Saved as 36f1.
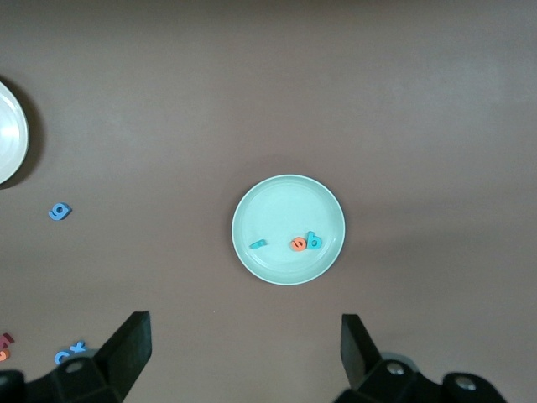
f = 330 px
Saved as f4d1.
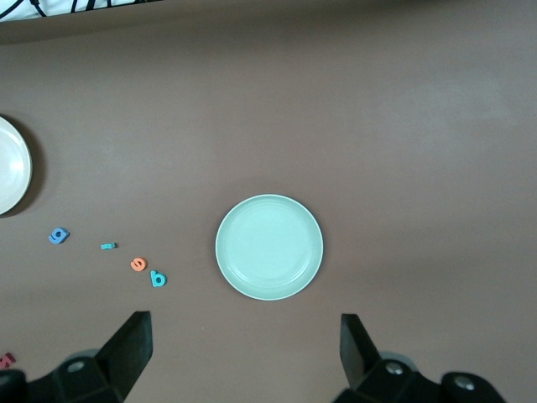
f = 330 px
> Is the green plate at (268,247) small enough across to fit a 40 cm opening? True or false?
true
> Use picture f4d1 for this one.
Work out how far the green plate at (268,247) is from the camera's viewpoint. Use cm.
62.2 cm
